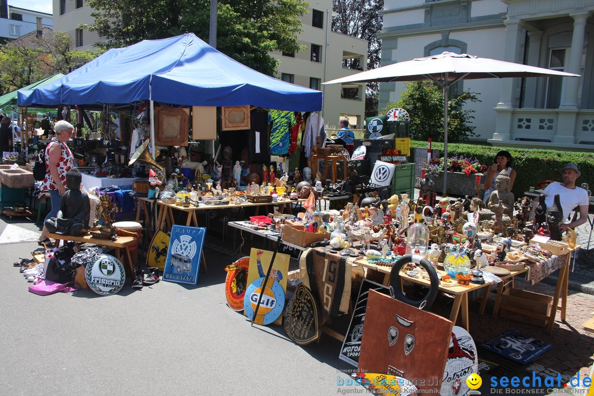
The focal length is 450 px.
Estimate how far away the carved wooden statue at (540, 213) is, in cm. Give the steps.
Edge pixels: (541, 194), (540, 227)
Physical size ≈ 33.6 cm
Size in pixels = sqrt((541 - 540)^2 + (227 - 194)^2) = 33 px
Distance = focal length * physical size / size in pixels = 450 * 33.6 / 33 = 458.2 cm
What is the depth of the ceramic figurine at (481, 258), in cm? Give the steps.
Edge pixels: (478, 249), (483, 268)
Physical size ≈ 15.9 cm
Size in pixels = sqrt((483 - 478)^2 + (268 - 249)^2) = 20 px
Distance = focal length * physical size / size in pixels = 450 * 15.9 / 20 = 357.8 cm
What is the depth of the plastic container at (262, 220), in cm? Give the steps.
Edge pixels: (249, 220), (272, 220)
Physical size ≈ 27.2 cm
Size in pixels = 272 - 249 = 23 px
Distance = focal length * physical size / size in pixels = 450 * 27.2 / 23 = 532.2 cm
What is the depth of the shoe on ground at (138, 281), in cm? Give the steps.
Edge pixels: (140, 270), (138, 289)
Physical size ≈ 21.8 cm
Size in pixels = sqrt((140 - 138)^2 + (289 - 270)^2) = 19 px
Distance = focal length * physical size / size in pixels = 450 * 21.8 / 19 = 516.3 cm
